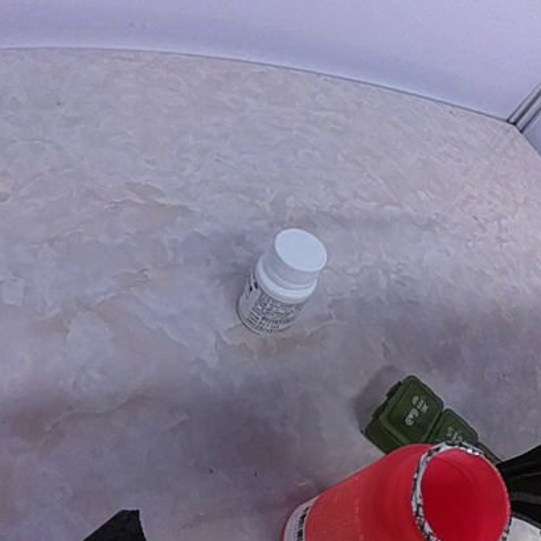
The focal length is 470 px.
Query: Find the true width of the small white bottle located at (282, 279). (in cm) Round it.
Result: I'd put it at 3 cm.
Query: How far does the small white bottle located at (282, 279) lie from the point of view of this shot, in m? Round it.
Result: 0.23 m from the camera.
